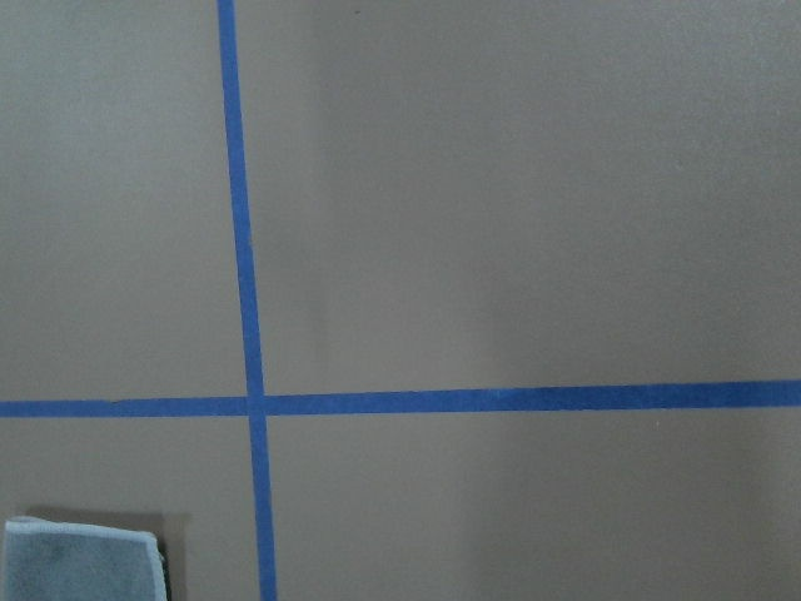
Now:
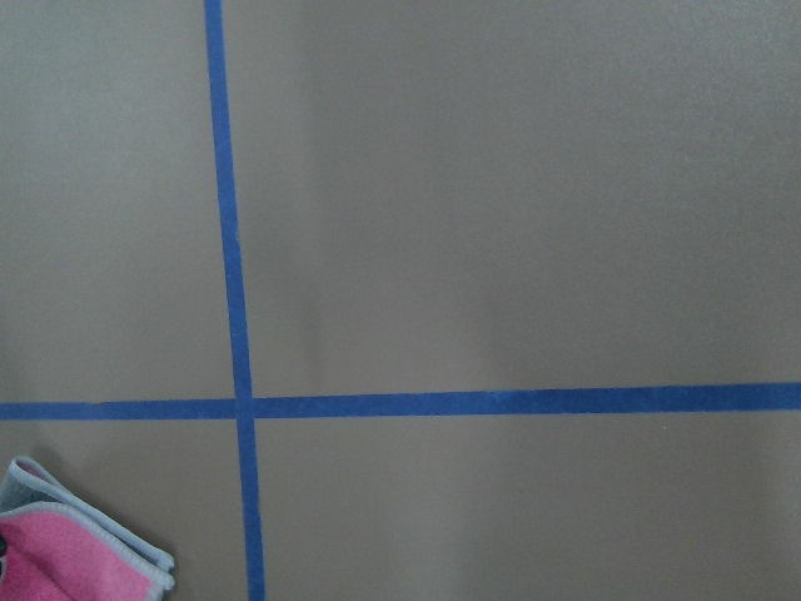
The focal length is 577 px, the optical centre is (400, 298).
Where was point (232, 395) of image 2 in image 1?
[244, 393]
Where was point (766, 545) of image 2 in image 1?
[754, 535]
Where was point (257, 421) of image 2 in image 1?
[268, 418]
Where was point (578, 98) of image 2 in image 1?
[575, 109]
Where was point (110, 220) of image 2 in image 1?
[126, 226]
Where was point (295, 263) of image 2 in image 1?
[305, 267]
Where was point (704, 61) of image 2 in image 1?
[694, 75]
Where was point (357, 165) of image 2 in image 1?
[364, 173]
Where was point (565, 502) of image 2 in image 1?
[563, 495]
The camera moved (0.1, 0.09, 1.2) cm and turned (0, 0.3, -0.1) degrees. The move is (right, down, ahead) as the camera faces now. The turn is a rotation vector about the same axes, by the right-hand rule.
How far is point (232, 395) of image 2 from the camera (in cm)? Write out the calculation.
In image 1: (244, 393)
Lens distortion: small
Corrected for the turn = (244, 393) rotated by (0, -0.3, 0.1) degrees = (241, 393)
Shift in x = 241 - 232 = 9 px, too small to triangulate
Depth by eye: about 28.9 cm
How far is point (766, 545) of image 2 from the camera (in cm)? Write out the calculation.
In image 1: (754, 535)
Lens distortion: small
Corrected for the turn = (754, 535) rotated by (0, -0.3, 0.1) degrees = (749, 535)
Shift in x = 749 - 766 = -17 px
Pixels from centre = 749 - 400 = 349 px
Depth = (focal length * move right - pixels from centre * move ahead) / shift = (577 * 0.1 - 349 * 1.2) / (-17) = (57.7 - 418.8) / (-17) = -361.1 / (-17) = 21.2 cm
